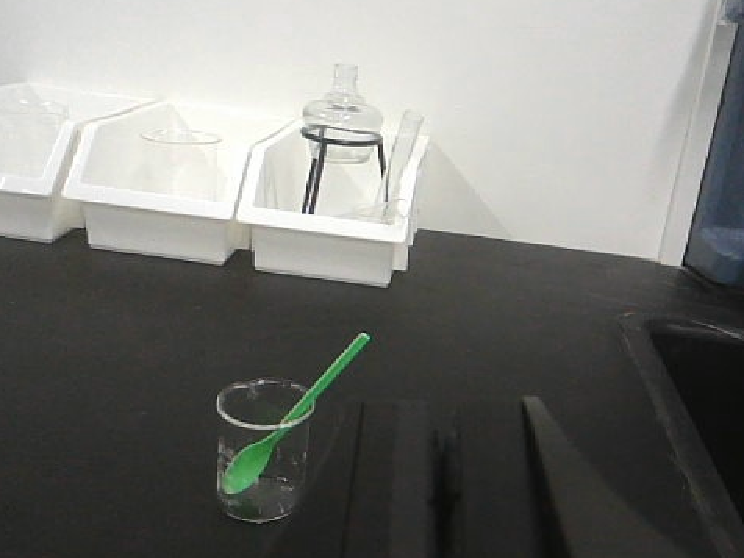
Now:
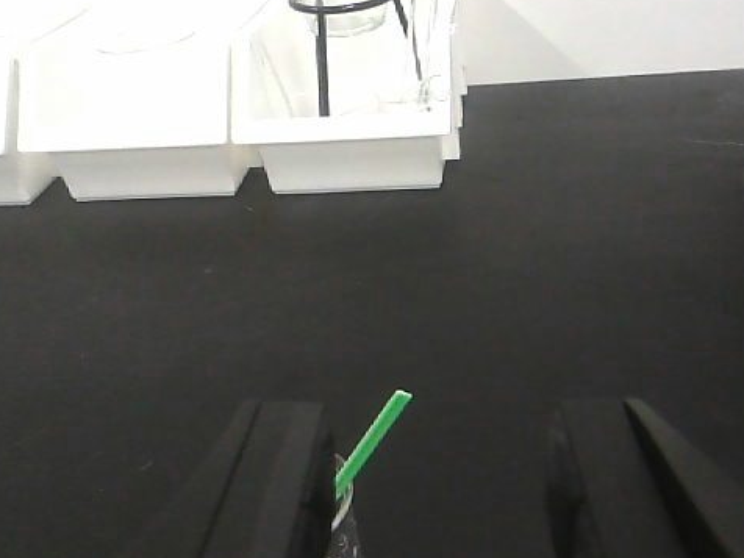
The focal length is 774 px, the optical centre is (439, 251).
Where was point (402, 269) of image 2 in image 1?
[350, 331]
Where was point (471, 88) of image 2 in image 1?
[421, 230]
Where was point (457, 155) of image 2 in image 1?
[404, 267]
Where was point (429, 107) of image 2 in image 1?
[392, 221]
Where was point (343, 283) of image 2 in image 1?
[303, 332]
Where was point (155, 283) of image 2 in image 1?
[153, 309]
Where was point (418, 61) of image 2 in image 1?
[387, 193]
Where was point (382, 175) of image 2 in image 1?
[344, 269]
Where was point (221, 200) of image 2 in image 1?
[210, 267]
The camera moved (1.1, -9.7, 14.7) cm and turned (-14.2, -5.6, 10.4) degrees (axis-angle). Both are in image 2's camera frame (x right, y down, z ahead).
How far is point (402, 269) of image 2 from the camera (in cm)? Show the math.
Match in image 1: (350, 331)
Lens distortion: small
Corrected for the turn = (350, 331) rotated by (14.2, 5.6, -10.4) degrees = (424, 147)
Parallax in y = 147 - 269 = -122 px
Pixels from centre = 147 - 251 = -104 px
Depth = (focal length * move down - pixels from centre * move ahead) / parallax = (774 * (-9.7) - (-104) * 14.7) / (-122) = (-7507.8 - (-1528.8)) / (-122) = -5979 / (-122) = 49.0 cm
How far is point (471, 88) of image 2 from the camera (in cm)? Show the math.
Match in image 1: (421, 230)
Lens distortion: small
Corrected for the turn = (421, 230) rotated by (14.2, 5.6, -10.4) degrees = (476, 30)
Parallax in y = 30 - 88 = -58 px
Pixels from centre = 30 - 251 = -221 px
Depth = (focal length * move down - pixels from centre * move ahead) / parallax = (774 * (-9.7) - (-221) * 14.7) / (-58) = (-7507.8 - (-3248.7)) / (-58) = -4259.1 / (-58) = 73.4 cm
